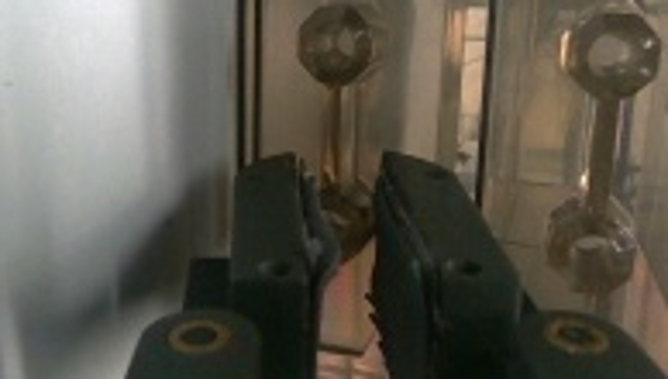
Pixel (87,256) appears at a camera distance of 8.3 centimeters.
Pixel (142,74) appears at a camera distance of 8.9 centimeters.
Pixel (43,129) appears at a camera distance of 7.3 centimeters.
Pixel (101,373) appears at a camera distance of 8.8 centimeters.
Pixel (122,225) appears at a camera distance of 9.0 centimeters.
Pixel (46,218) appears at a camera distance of 7.6 centimeters.
